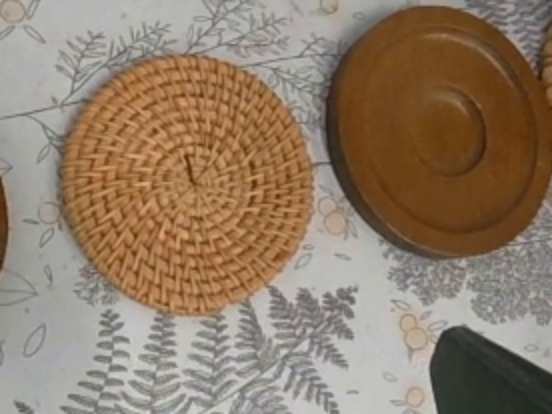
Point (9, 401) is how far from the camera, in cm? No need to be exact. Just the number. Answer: 26
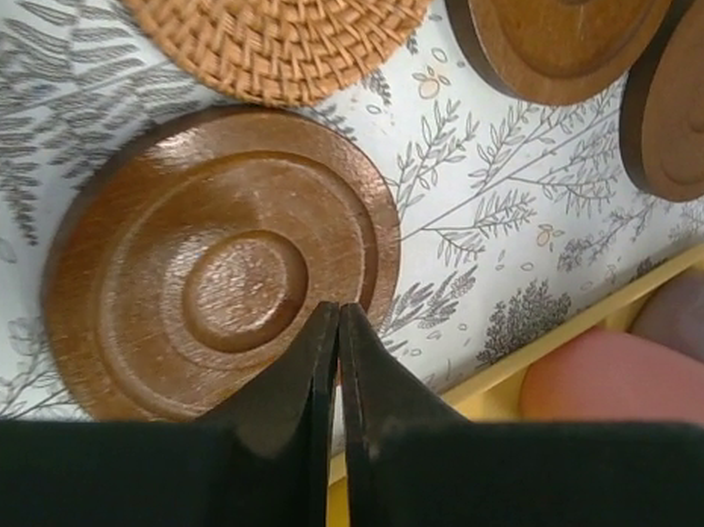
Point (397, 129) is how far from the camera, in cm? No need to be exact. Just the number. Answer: 19
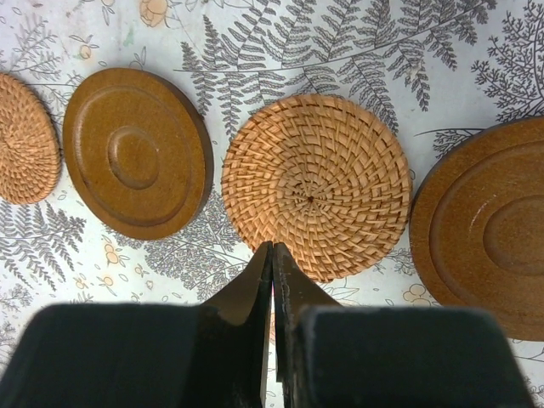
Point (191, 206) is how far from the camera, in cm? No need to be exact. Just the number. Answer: 21
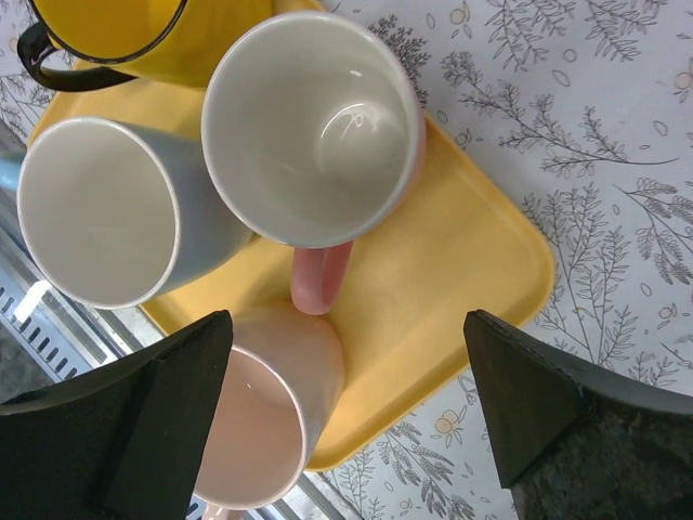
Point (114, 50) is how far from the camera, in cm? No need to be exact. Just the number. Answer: 21
